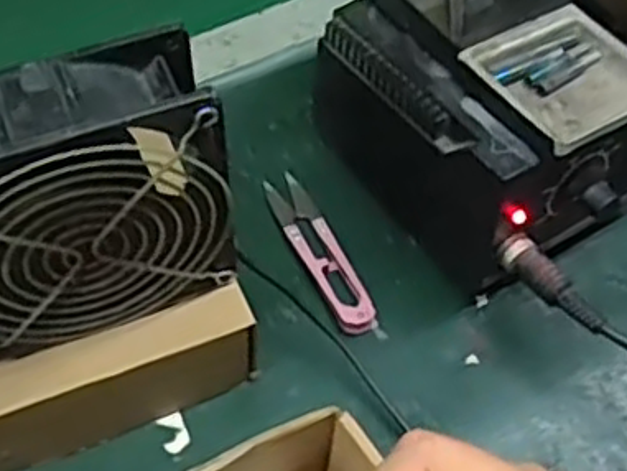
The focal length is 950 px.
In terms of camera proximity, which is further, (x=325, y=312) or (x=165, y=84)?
(x=325, y=312)

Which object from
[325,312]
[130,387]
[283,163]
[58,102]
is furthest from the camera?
[283,163]

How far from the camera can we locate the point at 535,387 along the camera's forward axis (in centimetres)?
45.8

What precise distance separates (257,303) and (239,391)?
0.047 meters

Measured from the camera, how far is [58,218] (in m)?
0.337

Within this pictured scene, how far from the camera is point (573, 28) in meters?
0.453

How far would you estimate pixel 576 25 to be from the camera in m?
0.452

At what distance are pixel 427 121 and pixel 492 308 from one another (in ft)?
0.346

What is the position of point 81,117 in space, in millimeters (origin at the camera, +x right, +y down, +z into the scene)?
(-77, -39, 316)

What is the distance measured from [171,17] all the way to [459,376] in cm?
43.4

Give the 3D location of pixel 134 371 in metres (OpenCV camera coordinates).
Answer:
(-0.077, 0.059, 0.409)

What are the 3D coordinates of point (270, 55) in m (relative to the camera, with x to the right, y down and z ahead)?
(-0.026, -0.108, 0.572)

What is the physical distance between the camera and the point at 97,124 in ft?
1.039

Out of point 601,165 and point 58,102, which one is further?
point 601,165

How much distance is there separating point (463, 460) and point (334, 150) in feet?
0.973

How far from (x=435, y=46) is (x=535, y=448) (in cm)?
19.5

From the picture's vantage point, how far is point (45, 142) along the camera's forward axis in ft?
1.016

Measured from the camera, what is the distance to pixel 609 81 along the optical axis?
435mm

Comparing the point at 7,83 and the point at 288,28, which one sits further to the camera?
the point at 288,28

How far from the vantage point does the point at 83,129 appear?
314 mm

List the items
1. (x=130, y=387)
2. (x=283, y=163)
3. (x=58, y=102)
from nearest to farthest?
1. (x=58, y=102)
2. (x=130, y=387)
3. (x=283, y=163)

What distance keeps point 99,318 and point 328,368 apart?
12.1 centimetres

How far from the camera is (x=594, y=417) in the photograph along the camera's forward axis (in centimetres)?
45.0
